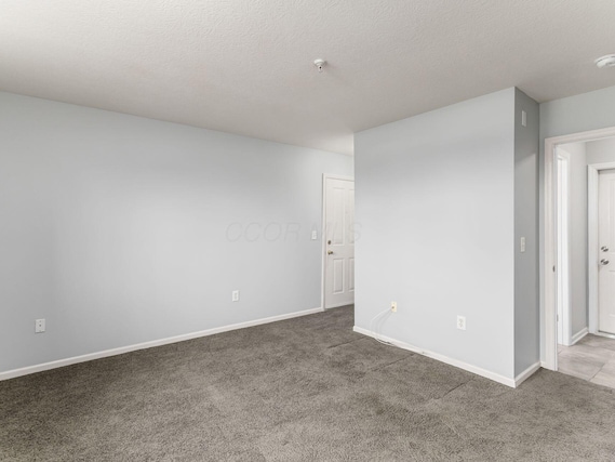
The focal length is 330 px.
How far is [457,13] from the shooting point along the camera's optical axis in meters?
1.82

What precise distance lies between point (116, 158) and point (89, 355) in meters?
1.96

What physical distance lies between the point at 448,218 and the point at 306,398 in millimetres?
2082

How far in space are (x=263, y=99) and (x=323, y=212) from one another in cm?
240

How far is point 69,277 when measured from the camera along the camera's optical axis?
9.84ft

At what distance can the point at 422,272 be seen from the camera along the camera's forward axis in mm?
3443

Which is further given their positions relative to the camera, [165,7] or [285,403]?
[285,403]

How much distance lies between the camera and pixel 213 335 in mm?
3868

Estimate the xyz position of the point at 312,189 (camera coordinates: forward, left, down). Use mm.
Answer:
(4989, -72, -624)

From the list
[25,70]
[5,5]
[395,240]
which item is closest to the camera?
[5,5]

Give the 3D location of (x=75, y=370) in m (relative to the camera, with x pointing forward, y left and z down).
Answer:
(2.87, 2.10, 1.26)

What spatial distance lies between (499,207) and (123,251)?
3597 mm

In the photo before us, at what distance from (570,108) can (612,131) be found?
1.27 ft

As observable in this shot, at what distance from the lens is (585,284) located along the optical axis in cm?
421

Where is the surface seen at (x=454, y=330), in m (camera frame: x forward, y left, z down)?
(3.19, -1.39, 0.94)

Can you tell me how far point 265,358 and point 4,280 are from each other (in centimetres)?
240

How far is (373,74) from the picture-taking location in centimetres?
253

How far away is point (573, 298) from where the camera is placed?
394 centimetres

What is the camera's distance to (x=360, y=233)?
13.4 feet

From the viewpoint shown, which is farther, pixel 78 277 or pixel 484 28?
pixel 78 277

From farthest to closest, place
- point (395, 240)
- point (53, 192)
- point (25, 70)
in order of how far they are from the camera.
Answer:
point (395, 240), point (53, 192), point (25, 70)

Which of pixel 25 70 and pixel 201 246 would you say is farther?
pixel 201 246

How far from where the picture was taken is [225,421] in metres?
2.20
